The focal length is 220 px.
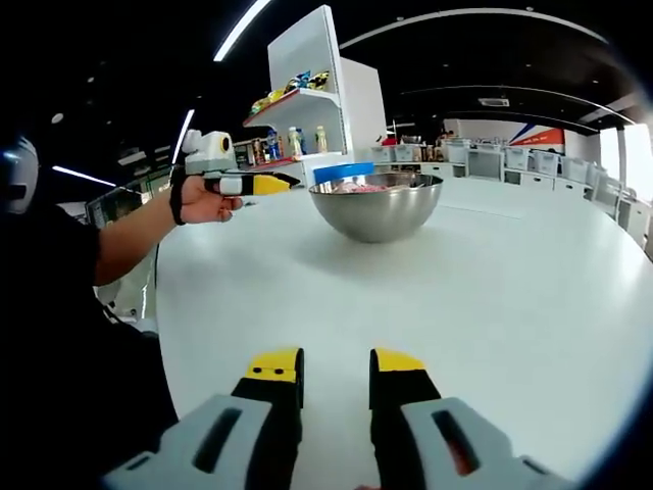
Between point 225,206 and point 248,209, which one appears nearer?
point 225,206

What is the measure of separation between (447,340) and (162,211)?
1.336 ft

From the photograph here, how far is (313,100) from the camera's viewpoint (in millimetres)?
1015

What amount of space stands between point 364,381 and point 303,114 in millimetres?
1468

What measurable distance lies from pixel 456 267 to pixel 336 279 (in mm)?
144

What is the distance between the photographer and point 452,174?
202.6 centimetres

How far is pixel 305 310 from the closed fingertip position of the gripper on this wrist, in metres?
0.082

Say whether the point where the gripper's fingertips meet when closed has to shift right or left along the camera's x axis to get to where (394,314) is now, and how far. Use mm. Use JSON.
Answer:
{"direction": "right", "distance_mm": 40}

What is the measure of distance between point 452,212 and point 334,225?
0.285m

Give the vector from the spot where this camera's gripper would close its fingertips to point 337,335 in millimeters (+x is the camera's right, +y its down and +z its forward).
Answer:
(-10, 17, 37)

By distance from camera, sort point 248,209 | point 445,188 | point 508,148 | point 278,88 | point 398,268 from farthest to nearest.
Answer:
1. point 508,148
2. point 278,88
3. point 248,209
4. point 445,188
5. point 398,268

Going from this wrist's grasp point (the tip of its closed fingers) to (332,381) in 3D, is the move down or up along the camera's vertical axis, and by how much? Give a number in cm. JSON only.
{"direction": "down", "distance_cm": 3.5}

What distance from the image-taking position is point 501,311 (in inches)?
5.70

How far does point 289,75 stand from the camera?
1.208 meters

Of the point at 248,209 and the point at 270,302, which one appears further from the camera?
the point at 248,209

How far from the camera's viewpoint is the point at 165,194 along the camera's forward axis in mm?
261

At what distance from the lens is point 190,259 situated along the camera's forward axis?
36.7cm

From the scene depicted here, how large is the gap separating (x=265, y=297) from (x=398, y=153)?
2.738m

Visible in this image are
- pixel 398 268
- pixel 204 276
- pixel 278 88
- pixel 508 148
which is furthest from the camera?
pixel 508 148

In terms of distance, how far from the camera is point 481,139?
5.379 meters

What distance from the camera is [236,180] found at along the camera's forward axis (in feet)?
0.852

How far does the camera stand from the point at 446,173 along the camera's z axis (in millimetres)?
2067

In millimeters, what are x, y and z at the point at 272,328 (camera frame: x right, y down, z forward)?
(-57, 75, 180)

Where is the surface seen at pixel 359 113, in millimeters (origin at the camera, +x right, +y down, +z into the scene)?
(348, -1935, 2720)

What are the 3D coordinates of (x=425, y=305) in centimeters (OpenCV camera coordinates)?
(8.2, 5.5, 17.9)

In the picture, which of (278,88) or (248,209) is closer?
(248,209)

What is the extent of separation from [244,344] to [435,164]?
250.1cm
